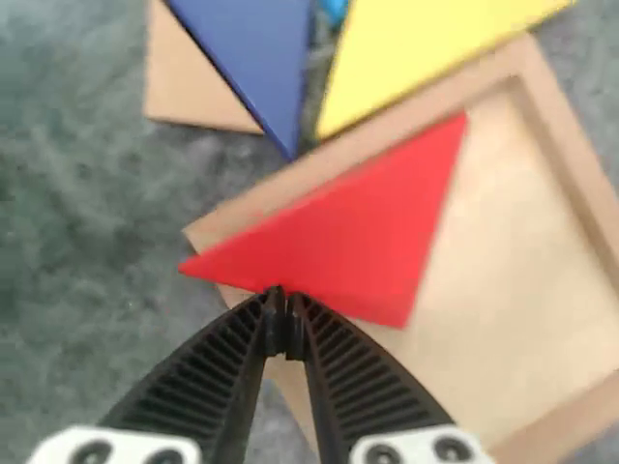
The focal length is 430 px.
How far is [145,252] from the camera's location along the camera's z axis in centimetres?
13.3

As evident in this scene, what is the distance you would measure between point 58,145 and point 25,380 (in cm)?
7.0

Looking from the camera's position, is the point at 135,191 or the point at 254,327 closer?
the point at 254,327

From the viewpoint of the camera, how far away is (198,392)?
84 millimetres

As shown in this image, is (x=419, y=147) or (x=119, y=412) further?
(x=419, y=147)

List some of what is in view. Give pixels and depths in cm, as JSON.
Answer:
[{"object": "corner triangle", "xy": [338, 242], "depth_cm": 13.0}, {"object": "tray", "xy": [542, 101], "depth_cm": 13.6}]

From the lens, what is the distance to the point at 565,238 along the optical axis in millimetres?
145

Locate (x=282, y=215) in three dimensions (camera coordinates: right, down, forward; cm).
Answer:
(-1.1, -0.5, 12.7)

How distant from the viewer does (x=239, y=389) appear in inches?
3.46

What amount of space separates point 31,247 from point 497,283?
0.474 ft

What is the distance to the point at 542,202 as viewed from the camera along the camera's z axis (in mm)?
144

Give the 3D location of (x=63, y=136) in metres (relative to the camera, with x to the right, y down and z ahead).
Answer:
(-0.076, -0.028, 0.130)

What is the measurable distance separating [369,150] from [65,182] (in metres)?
0.091

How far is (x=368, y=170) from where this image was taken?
0.131 metres

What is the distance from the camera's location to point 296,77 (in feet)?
0.423

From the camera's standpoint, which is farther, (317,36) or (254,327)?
(317,36)

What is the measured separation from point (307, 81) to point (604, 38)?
4.11 inches

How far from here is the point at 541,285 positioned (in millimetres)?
145
